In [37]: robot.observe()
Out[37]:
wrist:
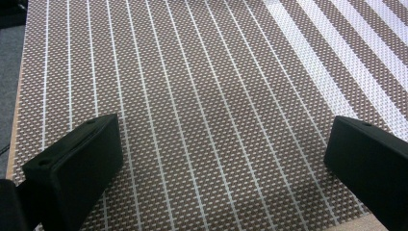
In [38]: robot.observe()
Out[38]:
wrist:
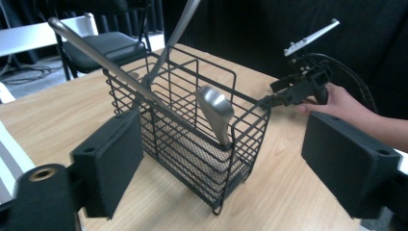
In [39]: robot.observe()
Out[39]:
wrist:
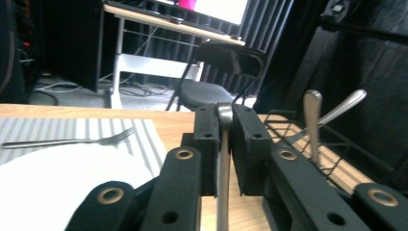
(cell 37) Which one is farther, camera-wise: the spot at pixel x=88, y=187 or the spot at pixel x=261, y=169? the spot at pixel x=261, y=169
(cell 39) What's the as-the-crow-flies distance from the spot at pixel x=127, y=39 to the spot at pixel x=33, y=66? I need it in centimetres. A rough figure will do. 68 cm
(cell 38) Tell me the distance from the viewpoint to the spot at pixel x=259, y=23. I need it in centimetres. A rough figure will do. 127 cm
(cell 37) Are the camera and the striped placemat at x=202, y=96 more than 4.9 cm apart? yes
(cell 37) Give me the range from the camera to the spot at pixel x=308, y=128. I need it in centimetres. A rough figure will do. 10 cm
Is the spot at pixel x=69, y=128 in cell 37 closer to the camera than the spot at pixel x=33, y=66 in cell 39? yes
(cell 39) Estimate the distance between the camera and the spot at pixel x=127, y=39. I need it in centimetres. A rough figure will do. 171 cm
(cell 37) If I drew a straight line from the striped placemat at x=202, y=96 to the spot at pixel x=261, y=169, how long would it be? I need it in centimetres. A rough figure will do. 5 cm
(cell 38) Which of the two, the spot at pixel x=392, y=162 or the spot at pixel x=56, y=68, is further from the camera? the spot at pixel x=56, y=68
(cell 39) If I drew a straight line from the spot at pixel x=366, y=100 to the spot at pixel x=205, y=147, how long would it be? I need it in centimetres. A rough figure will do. 146 cm
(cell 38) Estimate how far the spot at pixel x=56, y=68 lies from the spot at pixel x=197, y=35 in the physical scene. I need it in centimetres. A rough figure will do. 122 cm
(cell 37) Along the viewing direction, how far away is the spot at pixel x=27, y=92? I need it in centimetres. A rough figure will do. 11 cm
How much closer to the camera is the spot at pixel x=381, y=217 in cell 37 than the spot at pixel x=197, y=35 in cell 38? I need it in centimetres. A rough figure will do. 149 cm
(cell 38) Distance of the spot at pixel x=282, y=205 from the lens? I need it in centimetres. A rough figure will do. 27 cm
